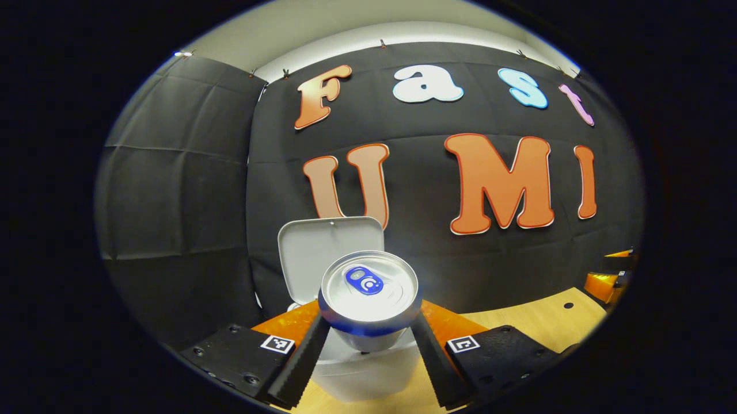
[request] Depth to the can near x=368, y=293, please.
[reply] 3.7 in
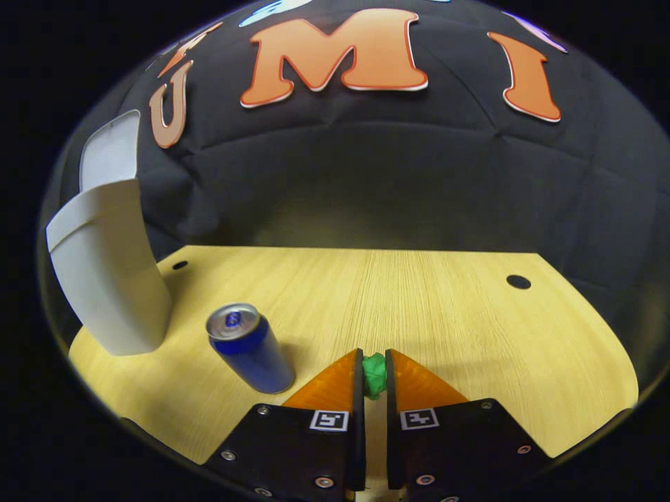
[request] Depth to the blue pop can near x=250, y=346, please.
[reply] 5.8 in
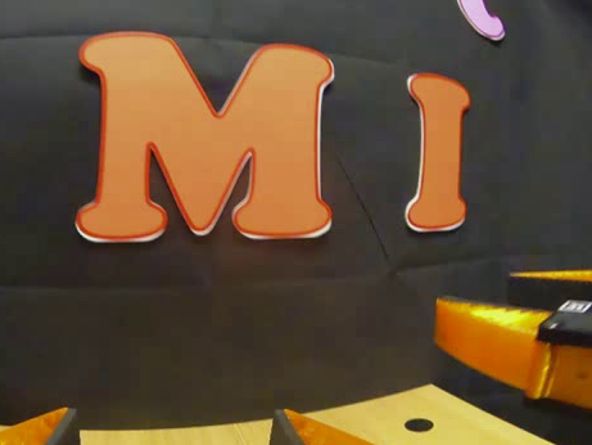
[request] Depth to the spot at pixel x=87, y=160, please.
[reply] 19.7 in
